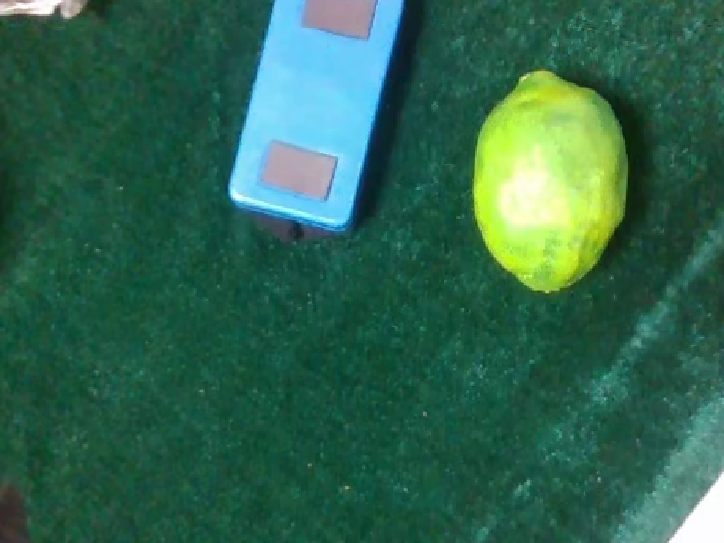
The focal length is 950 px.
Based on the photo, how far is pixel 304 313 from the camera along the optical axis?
438 mm

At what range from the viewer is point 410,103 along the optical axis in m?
0.44

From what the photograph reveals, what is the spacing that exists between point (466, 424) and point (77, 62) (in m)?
0.25

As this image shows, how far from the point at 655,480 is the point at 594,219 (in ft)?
0.42

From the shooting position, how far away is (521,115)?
38.6 cm

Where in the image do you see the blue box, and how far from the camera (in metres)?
(321, 93), 0.415 metres

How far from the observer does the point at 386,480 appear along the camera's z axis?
43.1 cm

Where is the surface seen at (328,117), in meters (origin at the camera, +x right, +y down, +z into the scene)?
(-0.015, -0.066, 0.415)

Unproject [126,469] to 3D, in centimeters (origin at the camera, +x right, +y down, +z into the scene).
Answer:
(-10.7, 9.0, 43.5)

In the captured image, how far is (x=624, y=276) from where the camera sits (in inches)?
17.01

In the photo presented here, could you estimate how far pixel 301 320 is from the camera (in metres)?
0.44

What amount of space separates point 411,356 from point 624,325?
0.10 metres

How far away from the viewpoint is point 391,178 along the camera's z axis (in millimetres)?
440

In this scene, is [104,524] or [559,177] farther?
[104,524]

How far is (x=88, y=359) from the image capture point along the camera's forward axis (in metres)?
0.44

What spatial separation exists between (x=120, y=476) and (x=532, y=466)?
0.19 meters

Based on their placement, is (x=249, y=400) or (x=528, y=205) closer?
(x=528, y=205)

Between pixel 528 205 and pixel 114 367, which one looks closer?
pixel 528 205
